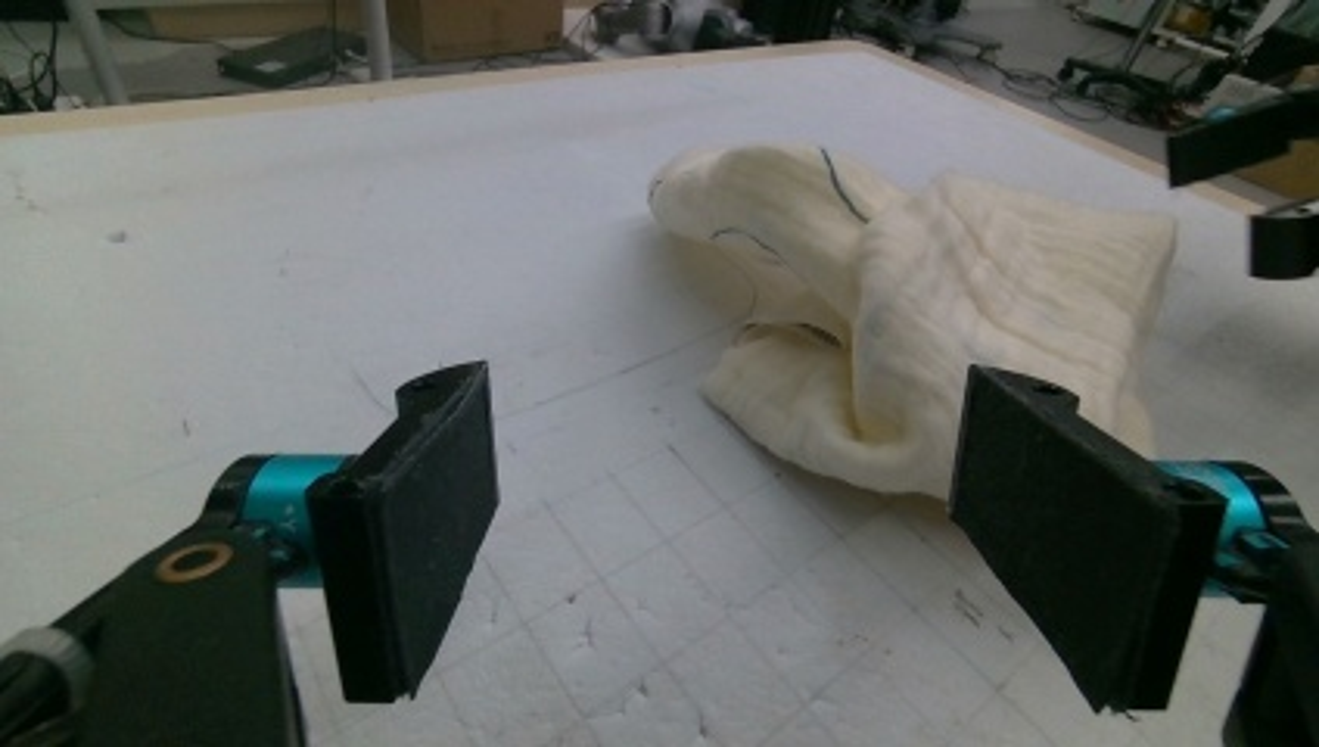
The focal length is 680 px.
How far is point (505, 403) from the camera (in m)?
0.192
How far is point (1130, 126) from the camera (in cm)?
270.2
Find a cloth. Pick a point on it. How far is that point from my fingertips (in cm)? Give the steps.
Where the fingertips would meet: at (722, 410), depth ≈ 11.2 cm
Cloth: at (947, 278), depth ≈ 17.5 cm
Ahead = object depth − fingertip depth = 17.5 − 11.2 = 6.3 cm
Right of the fingertips ≈ 6.5 cm
Down from the fingertips ≈ -3.1 cm
Total distance = √(ahead² + right² + down²) = √(6.3² + 6.5² + (-3.1)²) = 9.6 cm
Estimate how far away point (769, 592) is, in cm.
15.8
